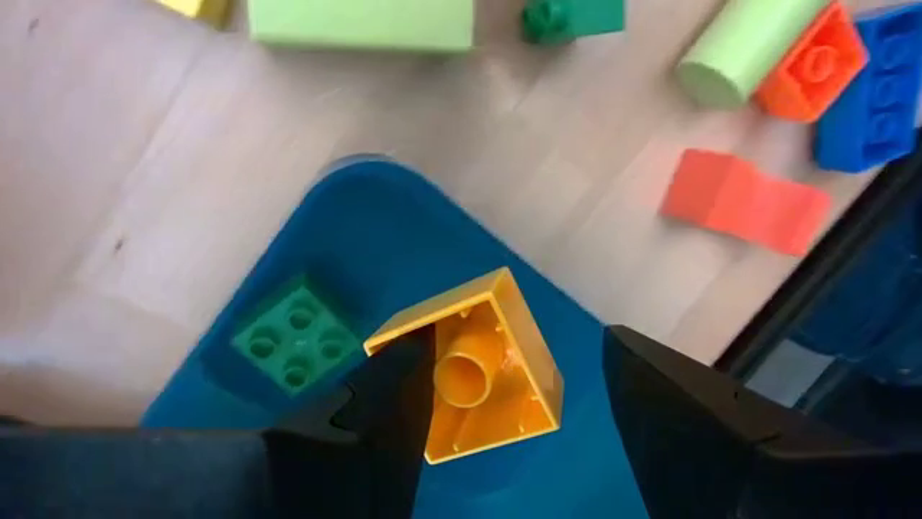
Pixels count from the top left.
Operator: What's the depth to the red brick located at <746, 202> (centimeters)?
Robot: Somewhere near 20.1 cm.
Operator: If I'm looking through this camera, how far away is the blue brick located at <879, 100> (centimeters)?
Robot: Depth: 20.0 cm.
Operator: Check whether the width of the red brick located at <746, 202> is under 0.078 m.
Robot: Yes
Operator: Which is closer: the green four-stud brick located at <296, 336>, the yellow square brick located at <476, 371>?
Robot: Closer: the yellow square brick
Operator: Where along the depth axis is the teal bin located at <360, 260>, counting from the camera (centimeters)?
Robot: Roughly 18.1 cm from the viewpoint.
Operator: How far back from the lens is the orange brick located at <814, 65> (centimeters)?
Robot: Close to 18.7 cm.
